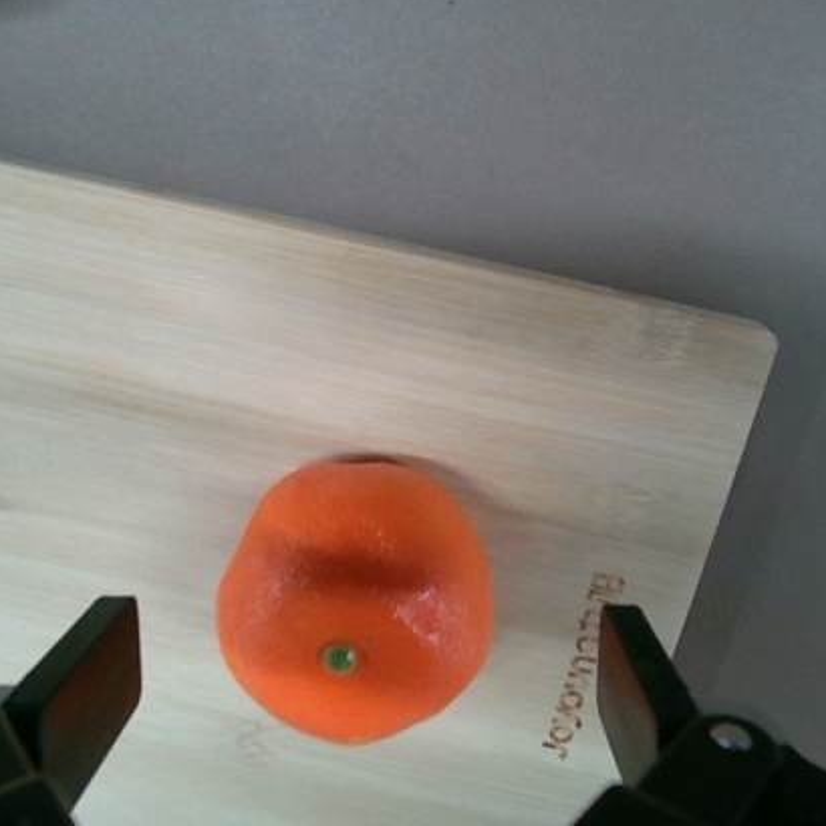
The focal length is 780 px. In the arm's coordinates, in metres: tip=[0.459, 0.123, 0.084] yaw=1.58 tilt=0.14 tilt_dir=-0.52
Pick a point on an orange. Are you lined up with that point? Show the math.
Orange: at (357, 593)
Where the gripper would land: (384, 582)
Offset right in the picture ≈ -0.006 m
Offset up in the picture ≈ -0.003 m
Picture right, in the arm's axes = (cos(yaw), sin(yaw)) = (cos(1.58), sin(1.58)) = (-0.009, 1.000)
Picture up, in the arm's axes = (-sin(yaw), cos(yaw)) = (-1.000, -0.009)
Move = offset right · picture right + offset up · picture up = -0.006 · (-0.009, 1.000) + (-0.003) · (-1.000, -0.009) = (0.003, -0.006) m
New position = tip + move = (0.459, 0.123) + (0.003, -0.006) = (0.462, 0.117) m
Length of the move = √(0.003² + (-0.006)²) = 0.007 m
Lined up (within 0.02 m)? 0.007 < 0.02, so yes
